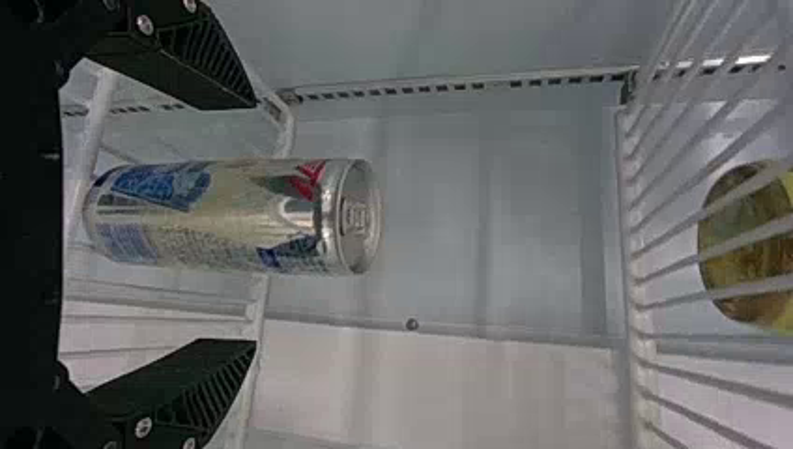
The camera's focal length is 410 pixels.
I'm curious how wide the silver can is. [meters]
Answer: It's about 0.048 metres across.
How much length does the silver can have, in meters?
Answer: Roughly 0.141 metres.
